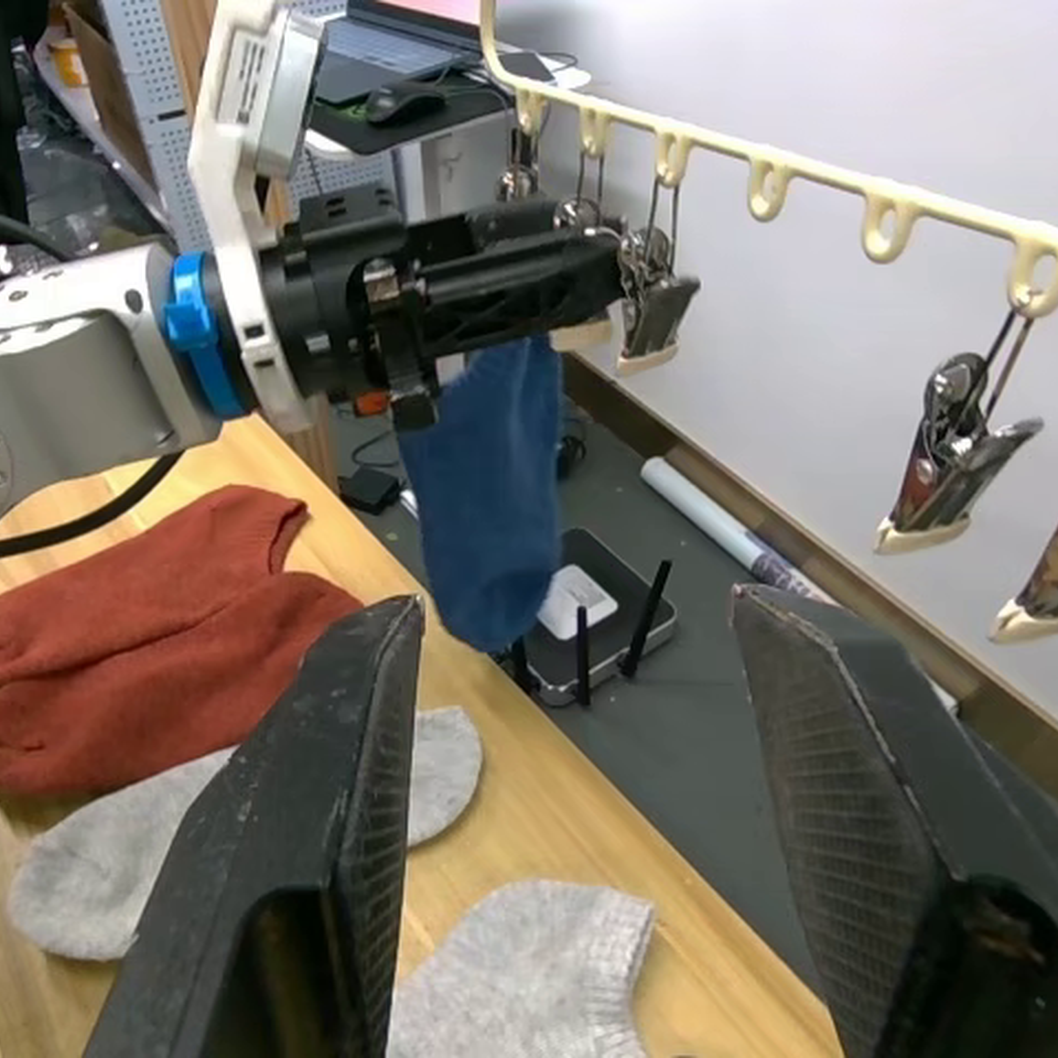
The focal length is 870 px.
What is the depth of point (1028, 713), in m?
1.075
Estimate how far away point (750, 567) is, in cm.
132.4
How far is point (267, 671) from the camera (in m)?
0.437
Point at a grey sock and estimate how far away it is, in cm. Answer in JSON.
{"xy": [532, 975], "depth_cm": 33.2}
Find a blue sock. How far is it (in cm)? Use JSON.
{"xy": [483, 463], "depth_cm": 37.3}
